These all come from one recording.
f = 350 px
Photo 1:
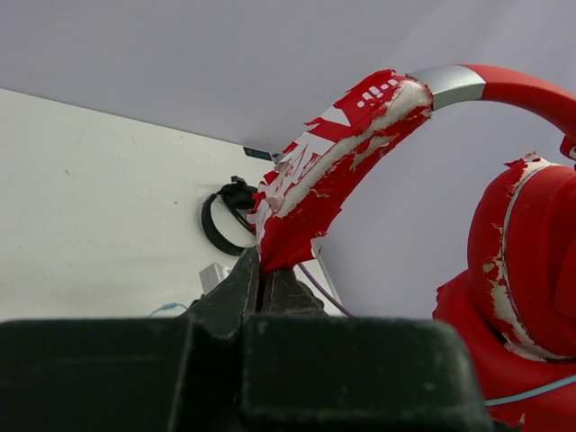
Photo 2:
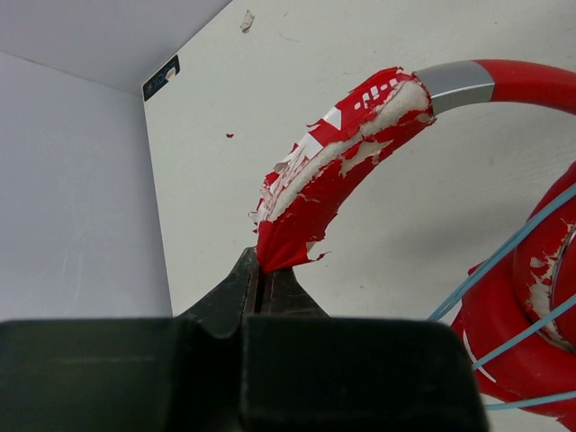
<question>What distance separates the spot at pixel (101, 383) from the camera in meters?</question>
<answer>about 0.031 meters</answer>
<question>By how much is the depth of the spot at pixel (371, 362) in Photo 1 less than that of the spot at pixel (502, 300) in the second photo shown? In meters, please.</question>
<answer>0.124 meters</answer>
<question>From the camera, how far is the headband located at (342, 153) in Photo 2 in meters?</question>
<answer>about 0.096 meters</answer>
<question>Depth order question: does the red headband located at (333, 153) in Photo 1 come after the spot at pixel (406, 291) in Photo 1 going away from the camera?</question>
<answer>no</answer>
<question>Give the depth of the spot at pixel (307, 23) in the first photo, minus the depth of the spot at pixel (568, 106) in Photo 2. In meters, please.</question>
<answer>0.643 meters</answer>
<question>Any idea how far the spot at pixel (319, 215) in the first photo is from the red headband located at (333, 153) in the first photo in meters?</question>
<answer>about 0.021 meters</answer>
